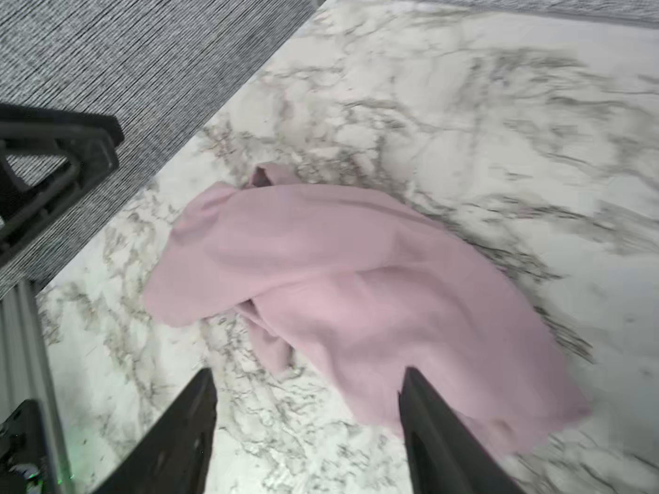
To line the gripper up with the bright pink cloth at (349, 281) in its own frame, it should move 3.8cm to the right and 9.4cm down.
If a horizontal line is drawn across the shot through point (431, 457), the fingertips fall above it.
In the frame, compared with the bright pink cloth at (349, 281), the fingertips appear lower.
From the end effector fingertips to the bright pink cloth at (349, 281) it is 18.9cm.
